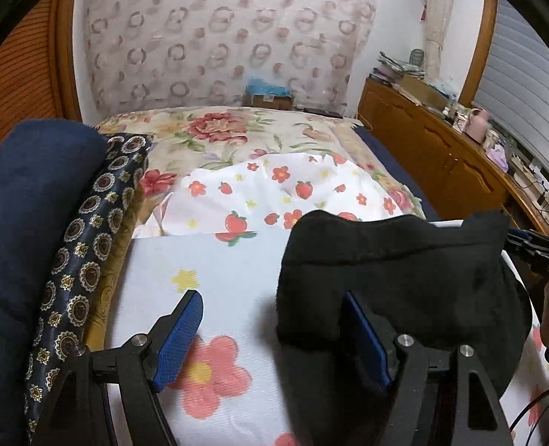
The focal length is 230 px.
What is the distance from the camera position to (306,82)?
157.9 cm

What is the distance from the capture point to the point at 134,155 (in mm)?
135

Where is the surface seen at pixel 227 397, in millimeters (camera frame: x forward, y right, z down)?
(97, -25, 93)

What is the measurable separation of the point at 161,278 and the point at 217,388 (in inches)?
3.17

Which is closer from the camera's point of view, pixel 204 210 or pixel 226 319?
pixel 226 319

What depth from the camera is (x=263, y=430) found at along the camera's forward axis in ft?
0.281

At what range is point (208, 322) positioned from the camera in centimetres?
12.6

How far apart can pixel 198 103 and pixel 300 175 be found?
4.539ft

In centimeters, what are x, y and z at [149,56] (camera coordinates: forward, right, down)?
(115.8, -88.5, -121.8)

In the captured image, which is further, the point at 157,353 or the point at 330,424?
the point at 330,424

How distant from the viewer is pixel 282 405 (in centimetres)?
9.8

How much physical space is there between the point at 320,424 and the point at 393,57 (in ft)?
7.495

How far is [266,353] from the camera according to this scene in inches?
4.68

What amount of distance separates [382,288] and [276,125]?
987 millimetres

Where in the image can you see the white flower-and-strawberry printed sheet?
(218, 269)

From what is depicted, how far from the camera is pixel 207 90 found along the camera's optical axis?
148.3 cm

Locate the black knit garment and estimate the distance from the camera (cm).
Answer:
(401, 277), 11.5 cm

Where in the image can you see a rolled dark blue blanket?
(27,224)

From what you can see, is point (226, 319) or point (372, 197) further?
point (372, 197)

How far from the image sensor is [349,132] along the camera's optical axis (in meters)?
1.098
